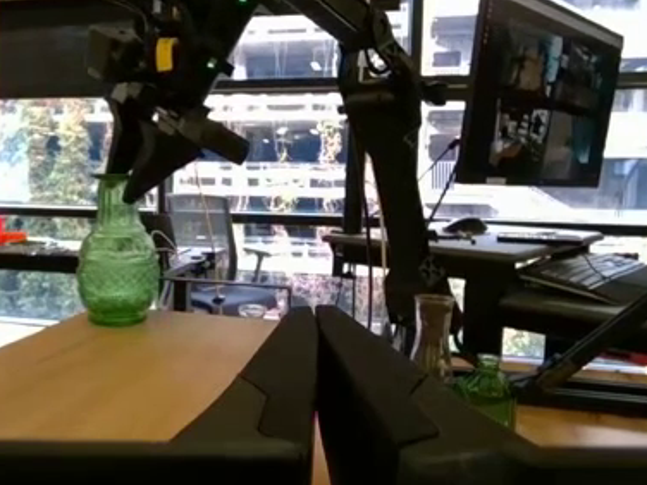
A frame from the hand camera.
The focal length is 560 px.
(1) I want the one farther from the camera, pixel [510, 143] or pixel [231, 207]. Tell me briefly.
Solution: Farther: pixel [231, 207]
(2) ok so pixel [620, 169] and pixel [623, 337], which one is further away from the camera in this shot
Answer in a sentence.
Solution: That's pixel [620, 169].
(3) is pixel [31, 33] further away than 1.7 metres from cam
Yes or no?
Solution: Yes
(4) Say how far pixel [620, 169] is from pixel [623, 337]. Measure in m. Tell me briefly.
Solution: About 2.707 metres.
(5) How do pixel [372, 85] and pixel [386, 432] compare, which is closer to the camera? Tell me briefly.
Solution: Pixel [386, 432], I think.
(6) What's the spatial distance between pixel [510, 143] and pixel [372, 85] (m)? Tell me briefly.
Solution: About 0.517 metres, straight-line.
